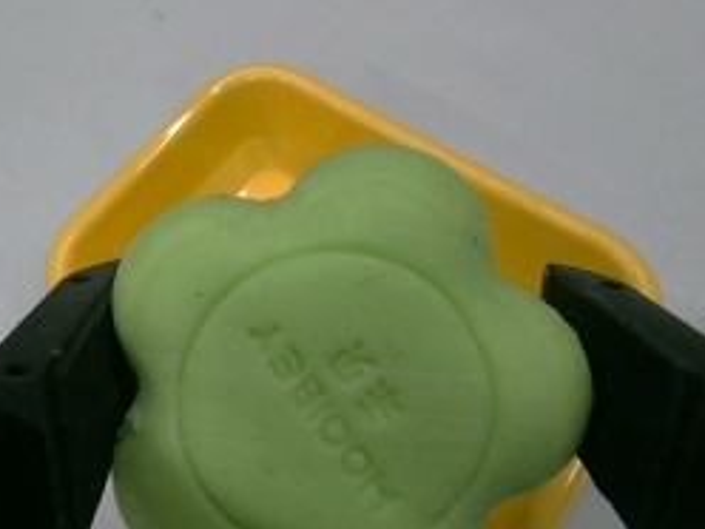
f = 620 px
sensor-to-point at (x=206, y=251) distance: 0.068 m
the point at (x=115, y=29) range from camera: 0.230 m
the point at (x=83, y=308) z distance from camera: 0.076 m
